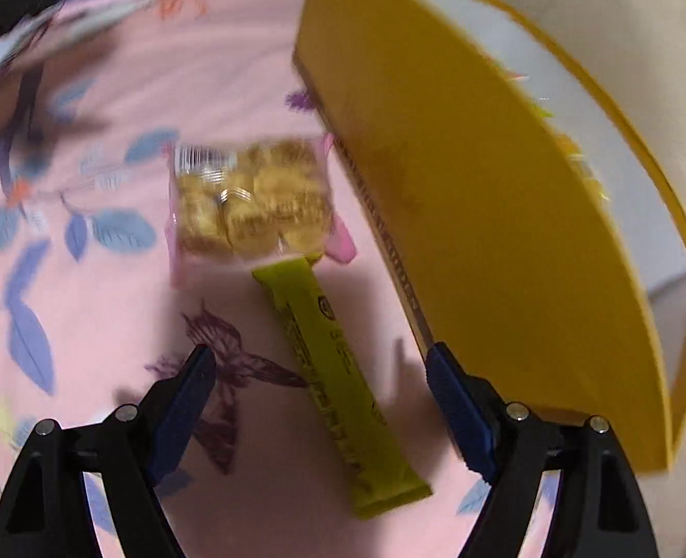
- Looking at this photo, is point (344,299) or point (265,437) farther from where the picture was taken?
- point (344,299)
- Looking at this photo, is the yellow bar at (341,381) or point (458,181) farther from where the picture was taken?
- the yellow bar at (341,381)
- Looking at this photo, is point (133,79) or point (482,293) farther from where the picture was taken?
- point (133,79)
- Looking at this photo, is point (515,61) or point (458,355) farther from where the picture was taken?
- point (515,61)
